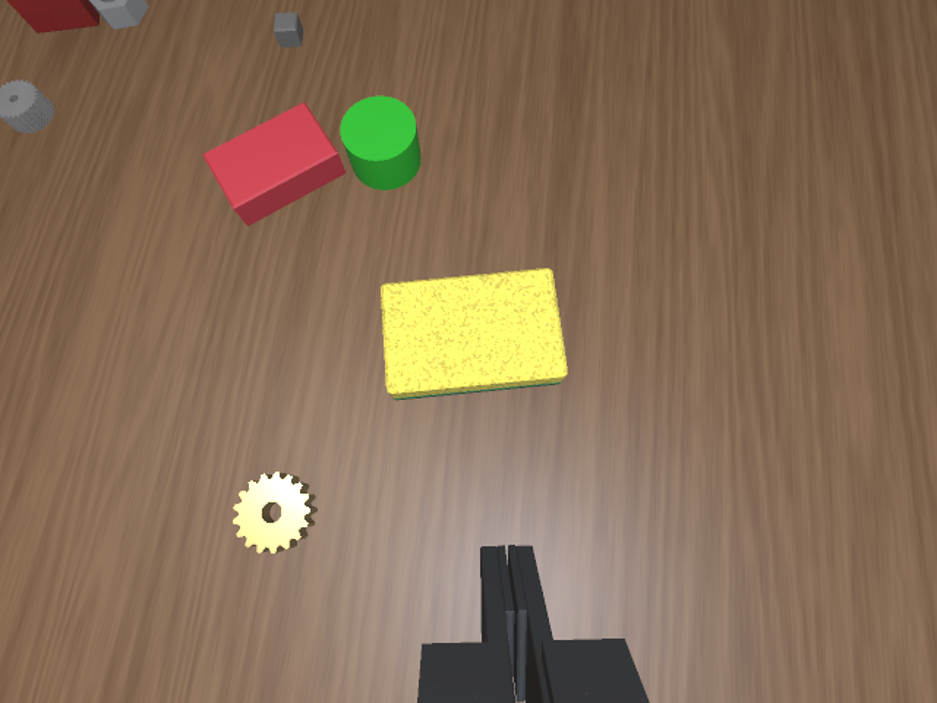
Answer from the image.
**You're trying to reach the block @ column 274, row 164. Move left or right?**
left

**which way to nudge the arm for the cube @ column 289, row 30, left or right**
left

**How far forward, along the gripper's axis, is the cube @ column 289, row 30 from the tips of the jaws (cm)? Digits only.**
33

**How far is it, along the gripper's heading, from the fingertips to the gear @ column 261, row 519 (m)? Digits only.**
0.16

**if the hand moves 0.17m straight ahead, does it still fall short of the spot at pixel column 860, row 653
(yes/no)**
no

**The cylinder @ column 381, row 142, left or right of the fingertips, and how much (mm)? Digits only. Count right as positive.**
-58

